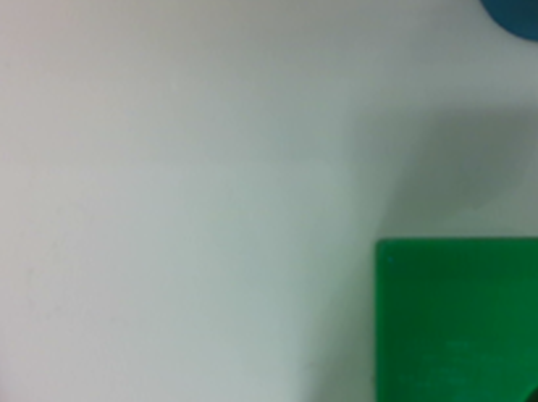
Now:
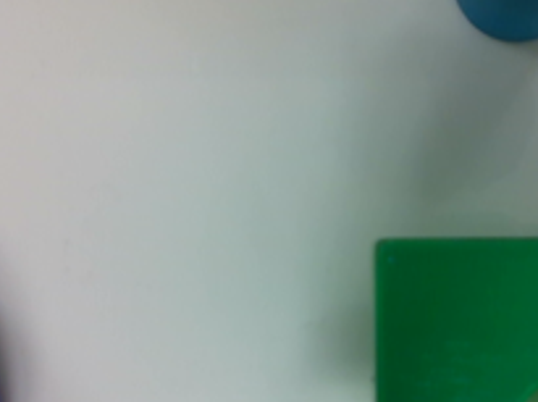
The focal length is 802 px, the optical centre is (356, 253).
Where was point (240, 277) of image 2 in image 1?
[229, 309]
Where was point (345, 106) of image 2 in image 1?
[348, 116]
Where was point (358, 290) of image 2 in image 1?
[363, 324]
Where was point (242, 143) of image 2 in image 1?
[232, 157]
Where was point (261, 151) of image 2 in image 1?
[253, 166]
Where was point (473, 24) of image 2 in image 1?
[493, 25]
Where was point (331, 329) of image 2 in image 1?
[333, 369]
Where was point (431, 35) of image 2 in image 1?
[446, 36]
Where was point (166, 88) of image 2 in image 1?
[146, 94]
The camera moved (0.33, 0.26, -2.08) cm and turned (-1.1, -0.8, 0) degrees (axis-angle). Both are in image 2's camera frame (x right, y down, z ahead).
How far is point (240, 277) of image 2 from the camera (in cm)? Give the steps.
Match in image 1: (229, 309)
Lens distortion: small
Corrected for the turn = (229, 309) rotated by (1.1, 0.8, 0) degrees = (241, 293)
Parallax in y = 293 − 277 = 16 px
Pixels from centre = 293 − 253 = 40 px
Depth = (focal length × move down − pixels from centre × move ahead) ÷ parallax = (802 × 0.26 − 40 × (-2.08)) ÷ 16 = (208.52 − (-83.2)) ÷ 16 = 291.72 ÷ 16 = 18.2 cm
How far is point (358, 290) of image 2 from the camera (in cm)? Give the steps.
Match in image 1: (363, 324)
Lens distortion: small
Corrected for the turn = (363, 324) rotated by (1.1, 0.8, 0) degrees = (374, 309)
Parallax in y = 309 − 290 = 19 px
Pixels from centre = 309 − 253 = 56 px
Depth = (focal length × move down − pixels from centre × move ahead) ÷ parallax = (802 × 0.26 − 56 × (-2.08)) ÷ 19 = (208.52 − (-116.48)) ÷ 19 = 325 ÷ 19 = 17.1 cm
